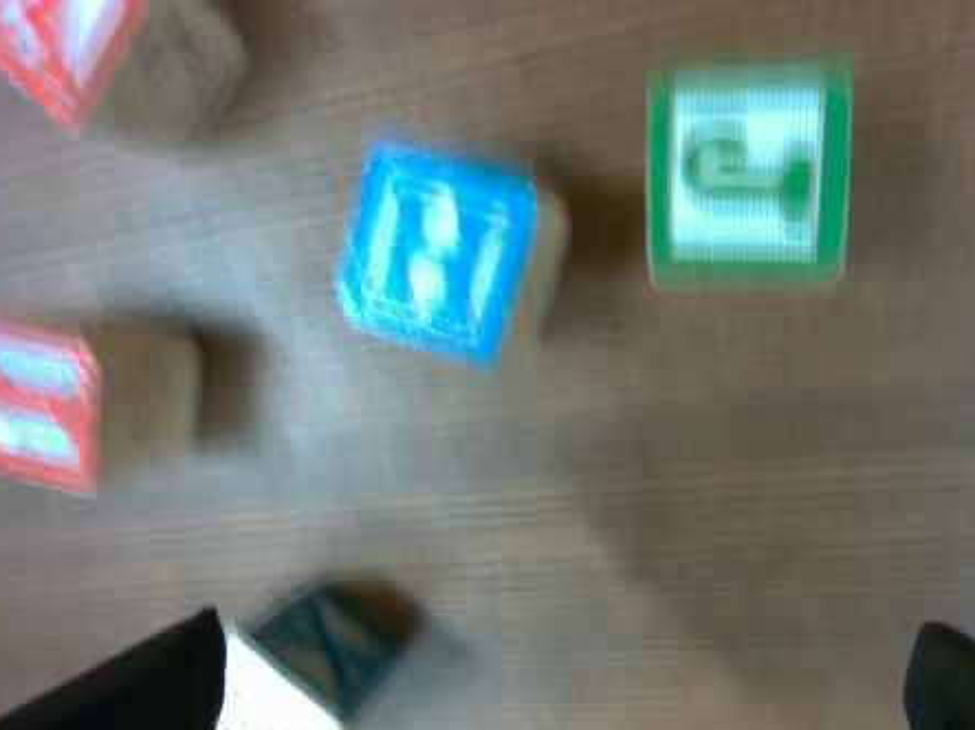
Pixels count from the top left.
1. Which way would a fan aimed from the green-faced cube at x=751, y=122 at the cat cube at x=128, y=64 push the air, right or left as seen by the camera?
left
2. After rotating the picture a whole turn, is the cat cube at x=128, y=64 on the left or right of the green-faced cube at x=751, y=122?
left
